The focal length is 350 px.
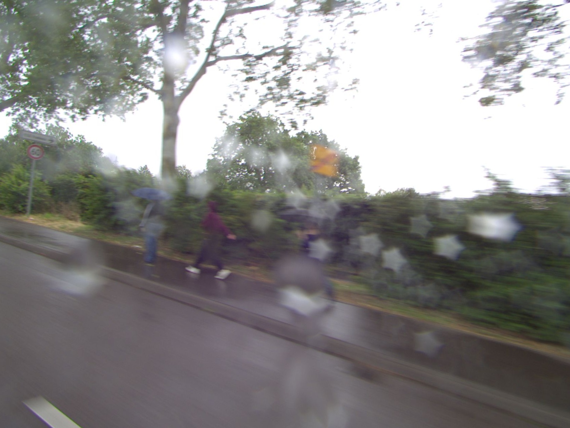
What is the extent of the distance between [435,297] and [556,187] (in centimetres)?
322

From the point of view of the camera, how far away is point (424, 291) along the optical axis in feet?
20.7

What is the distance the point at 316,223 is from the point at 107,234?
28.9 ft

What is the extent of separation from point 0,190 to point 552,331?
21040 millimetres

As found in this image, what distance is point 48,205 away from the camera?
1632 centimetres

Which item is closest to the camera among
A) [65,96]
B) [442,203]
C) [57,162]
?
[442,203]

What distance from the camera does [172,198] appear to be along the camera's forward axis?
29.3 feet

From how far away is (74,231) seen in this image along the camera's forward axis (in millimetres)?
12846

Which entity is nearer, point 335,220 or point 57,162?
point 335,220

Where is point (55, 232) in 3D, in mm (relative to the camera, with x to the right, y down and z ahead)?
(-7776, 608, 12356)

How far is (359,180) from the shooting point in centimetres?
6550

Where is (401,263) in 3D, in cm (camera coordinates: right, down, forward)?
(224, 91, 660)

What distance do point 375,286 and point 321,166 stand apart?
2700 millimetres

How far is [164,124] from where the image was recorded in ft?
36.0

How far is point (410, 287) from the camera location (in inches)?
264

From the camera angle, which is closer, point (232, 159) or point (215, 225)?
point (215, 225)

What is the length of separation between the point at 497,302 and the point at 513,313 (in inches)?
18.6

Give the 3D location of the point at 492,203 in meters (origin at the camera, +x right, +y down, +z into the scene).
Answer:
(3.30, -0.16, 5.42)

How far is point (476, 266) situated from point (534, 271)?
3.01ft

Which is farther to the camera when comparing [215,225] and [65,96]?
[65,96]

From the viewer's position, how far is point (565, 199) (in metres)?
5.78

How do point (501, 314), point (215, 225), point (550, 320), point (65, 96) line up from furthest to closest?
point (65, 96), point (215, 225), point (501, 314), point (550, 320)

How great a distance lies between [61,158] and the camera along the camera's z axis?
2538cm
